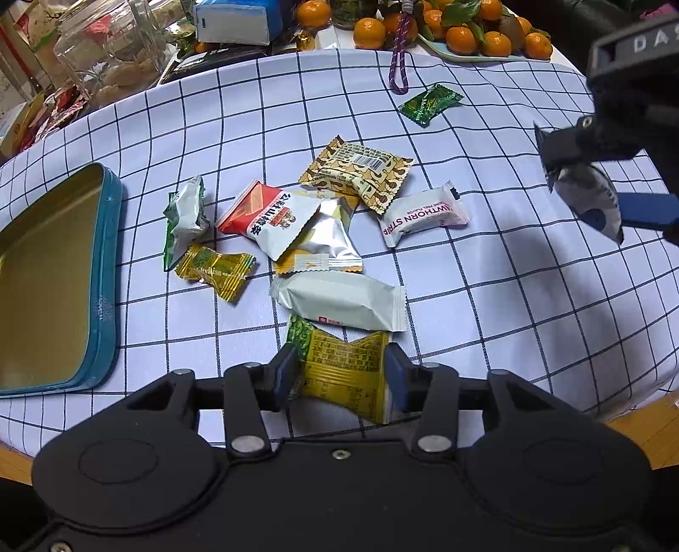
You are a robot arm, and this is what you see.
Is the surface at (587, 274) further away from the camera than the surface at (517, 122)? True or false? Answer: false
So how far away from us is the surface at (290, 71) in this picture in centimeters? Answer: 26 cm
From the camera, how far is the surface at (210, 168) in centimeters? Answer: 25 cm
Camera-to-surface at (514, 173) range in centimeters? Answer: 23 cm
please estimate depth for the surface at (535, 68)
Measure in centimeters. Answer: 28 cm
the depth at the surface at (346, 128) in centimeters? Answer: 25 cm
